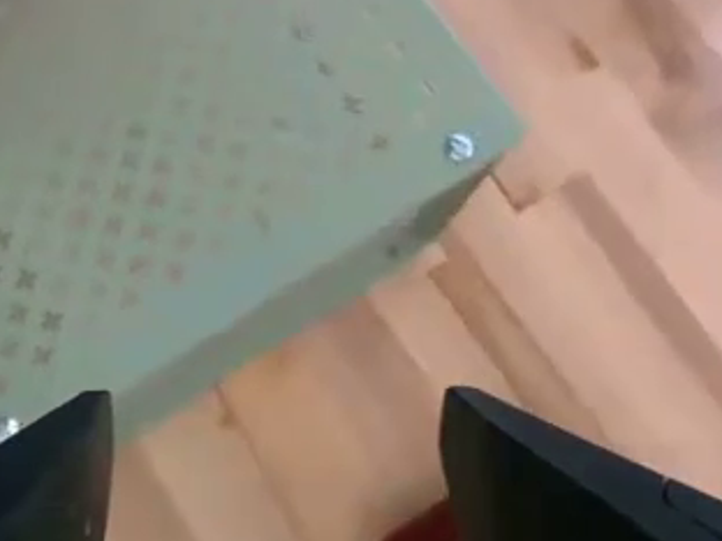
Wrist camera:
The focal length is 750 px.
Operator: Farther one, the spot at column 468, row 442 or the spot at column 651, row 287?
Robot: spot at column 651, row 287
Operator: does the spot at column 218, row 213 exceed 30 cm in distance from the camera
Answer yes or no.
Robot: No.
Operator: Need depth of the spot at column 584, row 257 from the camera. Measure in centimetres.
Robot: 40.5
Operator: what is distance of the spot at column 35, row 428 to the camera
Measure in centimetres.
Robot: 8.5
